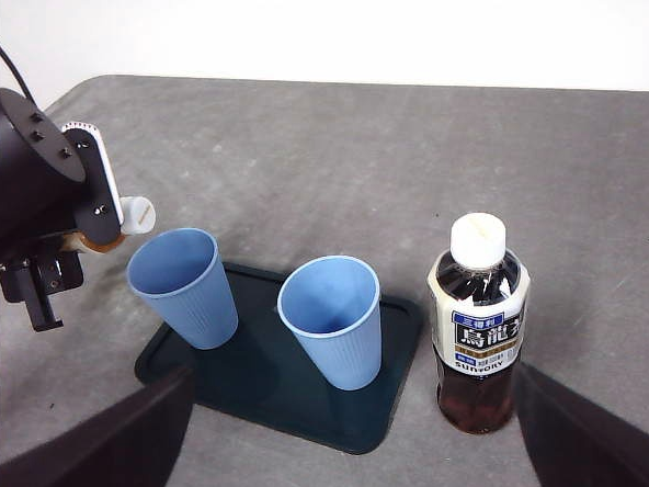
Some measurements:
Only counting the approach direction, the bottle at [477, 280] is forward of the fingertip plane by sixteen centimetres.
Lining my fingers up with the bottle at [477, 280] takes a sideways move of seven centimetres to the right.
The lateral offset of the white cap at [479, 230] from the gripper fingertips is seven centimetres to the right.
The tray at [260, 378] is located thirty-seven centimetres from the end effector's fingertips.
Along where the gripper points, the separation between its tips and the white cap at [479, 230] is sixteen centimetres.
